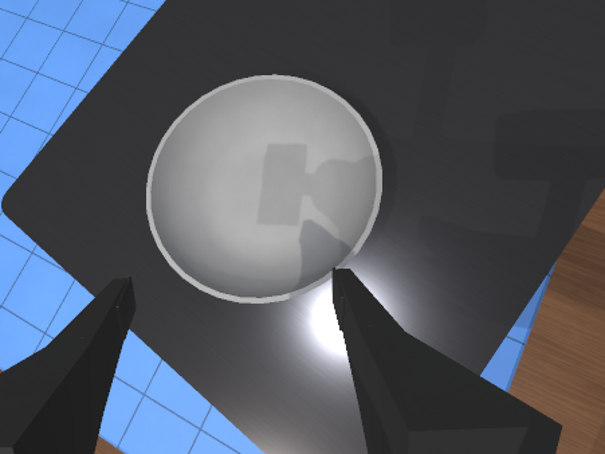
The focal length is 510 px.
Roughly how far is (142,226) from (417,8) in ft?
0.785

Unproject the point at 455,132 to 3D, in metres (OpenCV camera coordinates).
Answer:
(0.094, -0.059, 0.327)

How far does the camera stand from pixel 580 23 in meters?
0.334

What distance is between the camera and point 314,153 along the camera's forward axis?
1.079 feet

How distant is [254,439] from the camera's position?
296 millimetres

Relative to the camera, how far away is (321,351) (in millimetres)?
304

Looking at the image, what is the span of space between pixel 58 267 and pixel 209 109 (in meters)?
0.151

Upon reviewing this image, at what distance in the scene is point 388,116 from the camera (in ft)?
1.100

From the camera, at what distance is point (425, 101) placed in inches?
13.16

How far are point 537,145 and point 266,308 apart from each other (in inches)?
7.43

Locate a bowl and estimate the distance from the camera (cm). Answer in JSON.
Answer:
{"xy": [263, 188], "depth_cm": 33.0}

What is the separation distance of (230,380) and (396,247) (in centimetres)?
12.6

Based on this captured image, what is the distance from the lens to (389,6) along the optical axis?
0.356 m

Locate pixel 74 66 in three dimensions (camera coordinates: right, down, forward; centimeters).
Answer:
(-17.9, -12.6, 38.1)

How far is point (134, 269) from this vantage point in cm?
33.2
